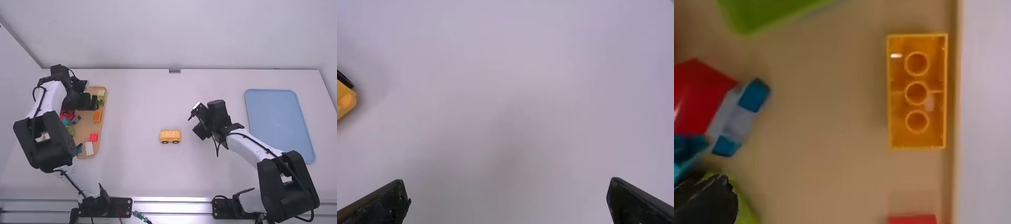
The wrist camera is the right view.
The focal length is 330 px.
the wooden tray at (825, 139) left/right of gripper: Left
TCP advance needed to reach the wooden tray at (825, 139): 10 centimetres
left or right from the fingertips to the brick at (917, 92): Right
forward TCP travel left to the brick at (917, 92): 9 centimetres
